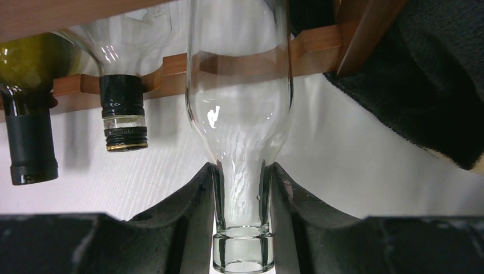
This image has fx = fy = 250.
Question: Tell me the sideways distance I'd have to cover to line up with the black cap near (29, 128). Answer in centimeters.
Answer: About 17.0 cm to the left, I think.

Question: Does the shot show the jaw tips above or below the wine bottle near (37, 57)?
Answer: The jaw tips appear below the wine bottle near (37, 57) in the shot.

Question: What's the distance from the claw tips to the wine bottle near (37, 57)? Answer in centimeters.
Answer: Something like 19.2 cm.

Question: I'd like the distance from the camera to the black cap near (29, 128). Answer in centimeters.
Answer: Close to 19.4 cm.

